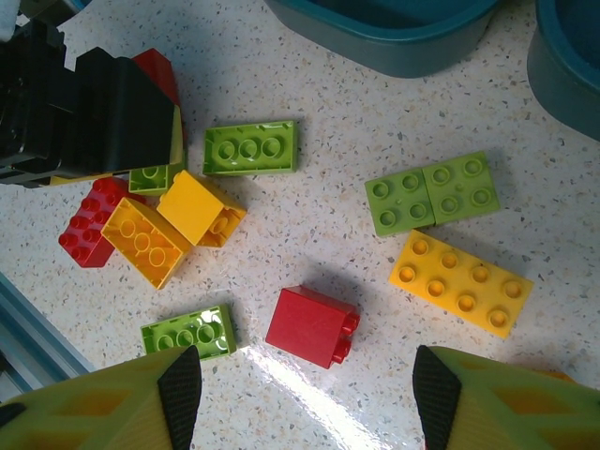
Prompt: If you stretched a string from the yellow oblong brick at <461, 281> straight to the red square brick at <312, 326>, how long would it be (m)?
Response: ~0.08m

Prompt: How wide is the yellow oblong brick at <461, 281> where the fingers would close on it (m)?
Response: ~0.03m

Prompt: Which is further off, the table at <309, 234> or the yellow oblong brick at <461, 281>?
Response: the table

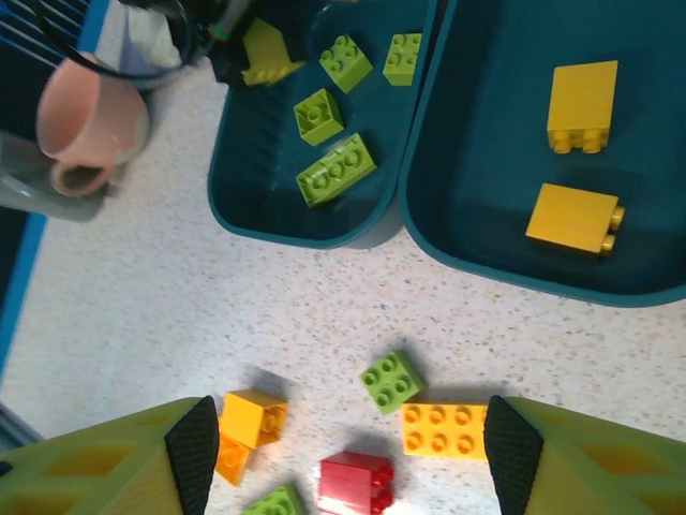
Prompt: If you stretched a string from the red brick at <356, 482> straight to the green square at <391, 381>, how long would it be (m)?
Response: ~0.07m

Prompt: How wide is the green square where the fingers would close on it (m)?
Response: ~0.04m

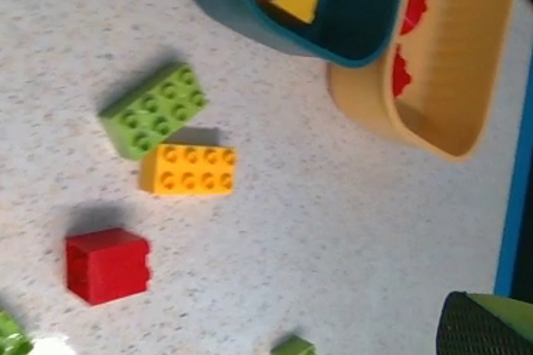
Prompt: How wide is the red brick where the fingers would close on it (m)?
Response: ~0.05m

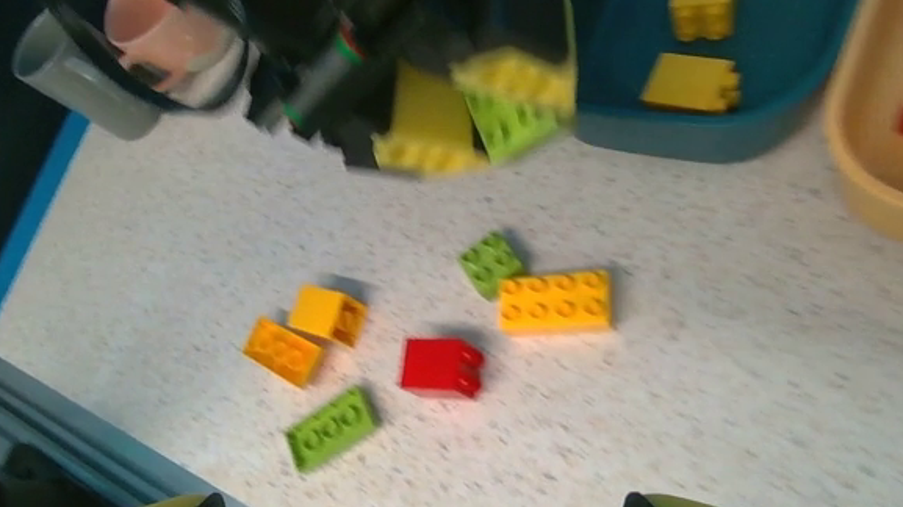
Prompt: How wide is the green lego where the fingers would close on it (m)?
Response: ~0.03m

